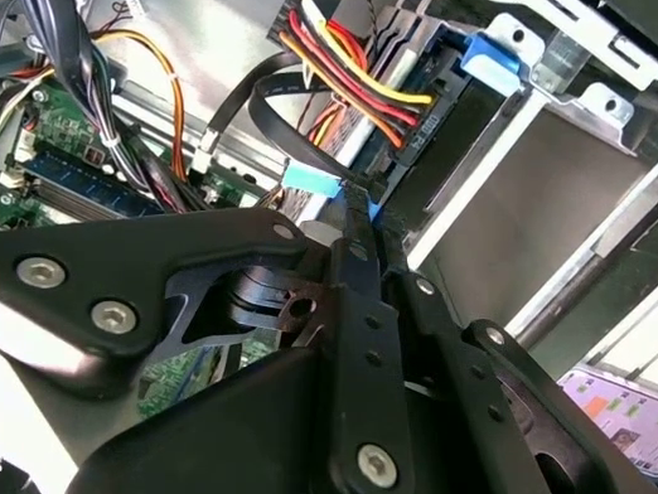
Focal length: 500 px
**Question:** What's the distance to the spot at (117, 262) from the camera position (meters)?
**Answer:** around 0.080 meters

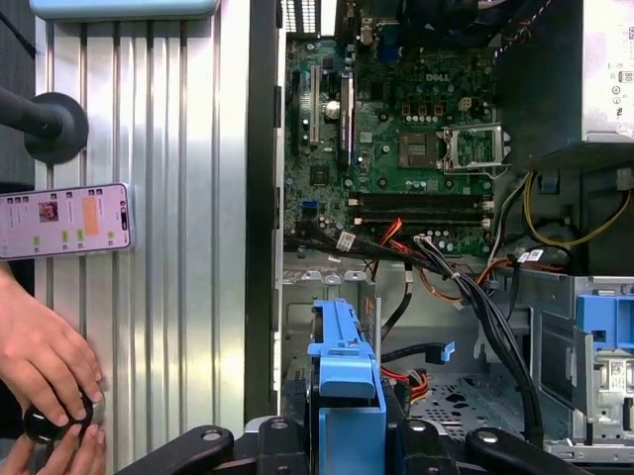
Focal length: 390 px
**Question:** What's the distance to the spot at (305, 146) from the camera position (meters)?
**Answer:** around 0.443 meters

